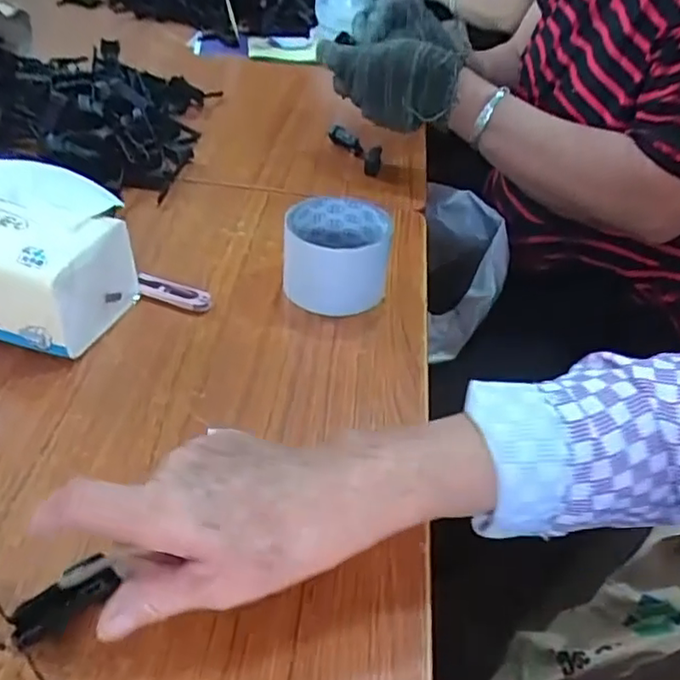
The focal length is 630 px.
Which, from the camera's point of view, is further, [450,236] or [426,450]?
[450,236]

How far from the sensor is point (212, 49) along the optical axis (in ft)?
3.33

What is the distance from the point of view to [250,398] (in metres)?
0.41

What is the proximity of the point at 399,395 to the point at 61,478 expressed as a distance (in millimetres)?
215

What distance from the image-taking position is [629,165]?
56.1 cm

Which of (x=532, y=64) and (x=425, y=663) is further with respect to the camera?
(x=532, y=64)

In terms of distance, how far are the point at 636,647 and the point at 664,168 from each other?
42.5 cm

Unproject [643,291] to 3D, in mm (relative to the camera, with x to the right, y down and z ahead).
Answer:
(322, -51, 663)

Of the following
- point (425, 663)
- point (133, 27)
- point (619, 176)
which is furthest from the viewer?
point (133, 27)

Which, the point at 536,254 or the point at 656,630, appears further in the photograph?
the point at 536,254

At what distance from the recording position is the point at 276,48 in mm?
998

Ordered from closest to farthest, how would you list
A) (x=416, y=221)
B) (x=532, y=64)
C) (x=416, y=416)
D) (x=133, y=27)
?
(x=416, y=416), (x=416, y=221), (x=532, y=64), (x=133, y=27)

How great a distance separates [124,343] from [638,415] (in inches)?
13.06

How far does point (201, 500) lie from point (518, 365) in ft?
1.53

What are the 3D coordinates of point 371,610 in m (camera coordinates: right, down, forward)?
(0.016, 0.136, 0.314)

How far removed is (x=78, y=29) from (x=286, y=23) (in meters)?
0.37

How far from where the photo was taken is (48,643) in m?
0.28

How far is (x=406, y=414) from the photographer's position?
0.41 metres

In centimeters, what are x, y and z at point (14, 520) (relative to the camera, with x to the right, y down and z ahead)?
(-17.3, 9.6, 33.2)

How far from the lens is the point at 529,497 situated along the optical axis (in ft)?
0.99

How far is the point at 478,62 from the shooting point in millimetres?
828

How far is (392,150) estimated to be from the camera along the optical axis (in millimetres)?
711

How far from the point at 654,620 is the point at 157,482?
0.52 m
